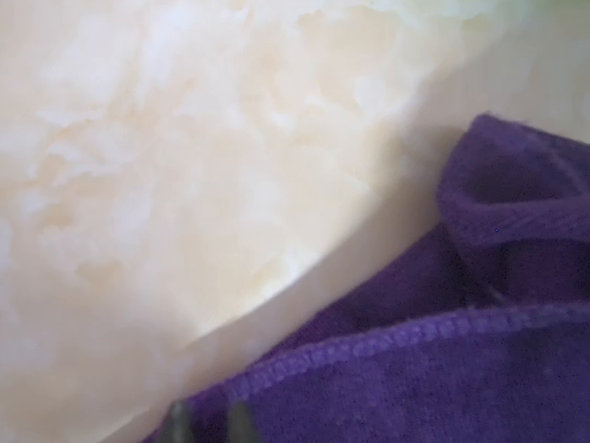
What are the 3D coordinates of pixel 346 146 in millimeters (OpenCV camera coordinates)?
(15, -22, 123)

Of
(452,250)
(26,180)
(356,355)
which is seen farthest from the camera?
(452,250)

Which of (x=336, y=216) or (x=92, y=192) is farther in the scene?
(x=336, y=216)

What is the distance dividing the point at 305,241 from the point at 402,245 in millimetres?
34

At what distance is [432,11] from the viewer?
0.430 ft

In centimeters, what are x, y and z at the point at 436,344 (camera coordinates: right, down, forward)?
(3.4, 2.9, 10.6)

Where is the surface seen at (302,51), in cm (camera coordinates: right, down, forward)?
(0.1, -4.8, 11.4)

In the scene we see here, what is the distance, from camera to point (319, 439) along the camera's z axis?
10.5 cm

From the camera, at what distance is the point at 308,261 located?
0.121m

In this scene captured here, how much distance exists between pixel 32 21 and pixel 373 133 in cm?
10.4

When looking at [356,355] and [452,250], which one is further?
[452,250]

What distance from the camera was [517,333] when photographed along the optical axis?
0.336 ft

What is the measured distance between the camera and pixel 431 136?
5.33 inches

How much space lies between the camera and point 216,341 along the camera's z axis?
110 millimetres

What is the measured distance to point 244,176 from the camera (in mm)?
110

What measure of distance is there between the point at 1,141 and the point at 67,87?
0.072ft

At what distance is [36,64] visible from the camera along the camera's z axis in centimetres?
8.3

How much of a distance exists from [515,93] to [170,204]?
0.405ft

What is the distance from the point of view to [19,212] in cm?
8.4

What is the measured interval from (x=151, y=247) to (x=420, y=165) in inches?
3.57

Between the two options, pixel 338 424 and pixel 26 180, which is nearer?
pixel 26 180

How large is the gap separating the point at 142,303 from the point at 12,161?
0.166 feet

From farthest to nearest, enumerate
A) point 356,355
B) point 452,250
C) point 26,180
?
point 452,250
point 356,355
point 26,180
